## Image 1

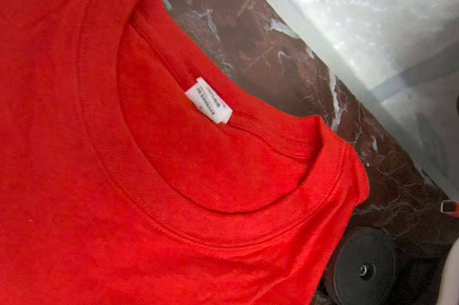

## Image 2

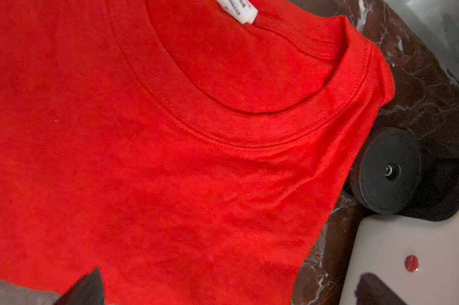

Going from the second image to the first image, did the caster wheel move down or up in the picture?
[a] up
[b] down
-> [b]
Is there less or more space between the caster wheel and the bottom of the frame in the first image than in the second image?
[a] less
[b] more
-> [a]
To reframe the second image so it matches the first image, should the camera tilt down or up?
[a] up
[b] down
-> [a]
